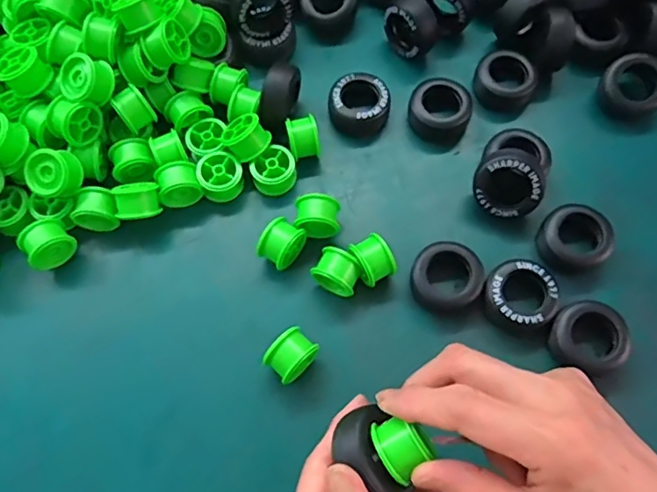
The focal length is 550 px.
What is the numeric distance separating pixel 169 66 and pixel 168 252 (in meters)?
0.140

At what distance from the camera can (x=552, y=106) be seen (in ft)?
1.508

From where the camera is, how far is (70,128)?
1.291ft

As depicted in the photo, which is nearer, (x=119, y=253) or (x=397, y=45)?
(x=119, y=253)

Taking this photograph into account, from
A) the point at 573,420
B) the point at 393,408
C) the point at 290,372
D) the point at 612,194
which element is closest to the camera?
the point at 573,420

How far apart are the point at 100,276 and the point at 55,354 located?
0.063 m

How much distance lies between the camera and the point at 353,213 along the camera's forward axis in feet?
1.396

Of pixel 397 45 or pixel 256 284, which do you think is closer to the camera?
pixel 256 284

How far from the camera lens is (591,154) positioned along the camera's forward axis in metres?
0.443

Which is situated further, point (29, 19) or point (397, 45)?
point (397, 45)

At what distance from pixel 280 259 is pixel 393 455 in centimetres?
16.4

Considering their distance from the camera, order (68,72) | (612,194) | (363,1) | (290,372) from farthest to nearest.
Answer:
(363,1) → (612,194) → (68,72) → (290,372)

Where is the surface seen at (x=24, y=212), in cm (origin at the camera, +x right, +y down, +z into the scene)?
(-22.3, -2.5, 40.3)

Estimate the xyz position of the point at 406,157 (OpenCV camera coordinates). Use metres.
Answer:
(0.063, -0.071, 0.443)

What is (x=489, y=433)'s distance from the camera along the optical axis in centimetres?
24.3

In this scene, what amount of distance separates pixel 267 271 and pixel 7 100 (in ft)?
0.774

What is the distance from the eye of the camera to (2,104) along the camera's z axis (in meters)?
0.410

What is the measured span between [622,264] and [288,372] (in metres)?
0.262

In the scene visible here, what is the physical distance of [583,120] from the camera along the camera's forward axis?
453 mm

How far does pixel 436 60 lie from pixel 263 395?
0.320 meters

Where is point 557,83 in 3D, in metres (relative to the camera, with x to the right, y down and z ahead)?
(0.195, -0.139, 0.469)

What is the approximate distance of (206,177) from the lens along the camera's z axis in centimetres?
41.1

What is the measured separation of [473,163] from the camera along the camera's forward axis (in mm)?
435
